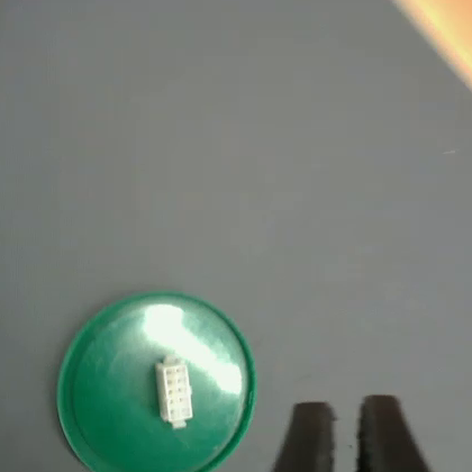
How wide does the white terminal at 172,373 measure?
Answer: about 1.4 centimetres
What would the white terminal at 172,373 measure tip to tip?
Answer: about 3.2 centimetres
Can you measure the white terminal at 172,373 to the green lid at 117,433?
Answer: about 3.5 centimetres
